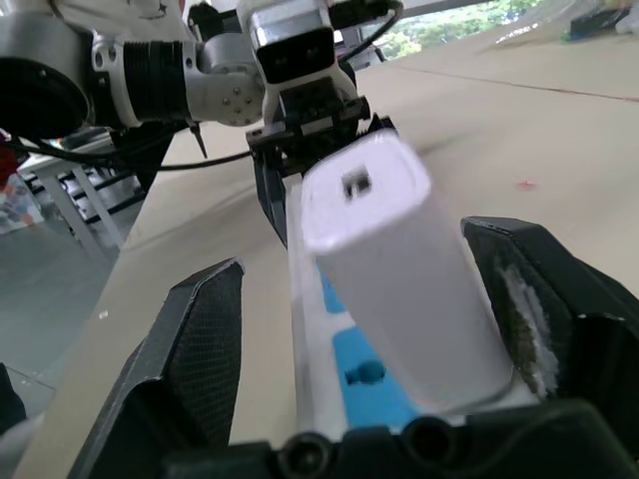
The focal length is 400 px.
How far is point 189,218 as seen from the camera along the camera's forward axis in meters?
0.339

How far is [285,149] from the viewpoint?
239mm

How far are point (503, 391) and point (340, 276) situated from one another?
0.140ft

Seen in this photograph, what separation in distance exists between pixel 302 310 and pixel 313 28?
0.149m

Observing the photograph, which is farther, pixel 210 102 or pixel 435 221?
pixel 210 102

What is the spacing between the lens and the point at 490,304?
81mm

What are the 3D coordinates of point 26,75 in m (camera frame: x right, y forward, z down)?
(-0.180, 0.245, -0.103)

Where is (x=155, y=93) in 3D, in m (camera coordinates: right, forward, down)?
(-0.117, 0.288, -0.107)

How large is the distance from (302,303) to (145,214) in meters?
0.312

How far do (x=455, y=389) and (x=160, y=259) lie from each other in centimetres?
24.9

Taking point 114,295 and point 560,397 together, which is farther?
point 114,295

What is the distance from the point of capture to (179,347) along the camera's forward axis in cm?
6.4

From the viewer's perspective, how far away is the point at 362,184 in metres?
0.084

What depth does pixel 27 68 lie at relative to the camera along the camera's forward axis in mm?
244

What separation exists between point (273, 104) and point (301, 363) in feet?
0.590

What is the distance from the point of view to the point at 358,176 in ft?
0.287

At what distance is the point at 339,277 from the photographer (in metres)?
0.072

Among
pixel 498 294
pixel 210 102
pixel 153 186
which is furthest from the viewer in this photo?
pixel 153 186

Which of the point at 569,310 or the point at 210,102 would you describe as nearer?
the point at 569,310

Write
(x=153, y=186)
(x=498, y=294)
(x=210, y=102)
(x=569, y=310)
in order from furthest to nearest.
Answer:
(x=153, y=186), (x=210, y=102), (x=498, y=294), (x=569, y=310)

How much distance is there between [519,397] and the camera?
7.8 cm

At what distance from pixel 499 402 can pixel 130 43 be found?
1.029 ft

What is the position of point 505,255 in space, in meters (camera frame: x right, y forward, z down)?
(0.036, 0.074, 0.003)
